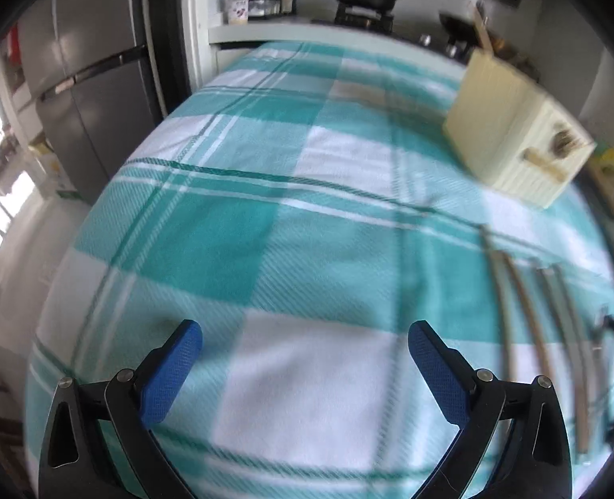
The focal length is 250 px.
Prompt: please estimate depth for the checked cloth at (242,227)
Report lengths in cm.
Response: The range from the camera to the checked cloth at (242,227) is 14.7 centimeters.

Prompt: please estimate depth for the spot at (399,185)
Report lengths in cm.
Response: The range from the camera to the spot at (399,185) is 18.2 centimeters.

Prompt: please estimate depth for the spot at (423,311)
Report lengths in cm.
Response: The range from the camera to the spot at (423,311) is 12.8 centimeters.

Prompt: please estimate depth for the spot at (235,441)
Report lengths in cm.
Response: The range from the camera to the spot at (235,441) is 8.4 centimeters.

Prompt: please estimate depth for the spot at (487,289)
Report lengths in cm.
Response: The range from the camera to the spot at (487,289) is 13.9 centimeters.

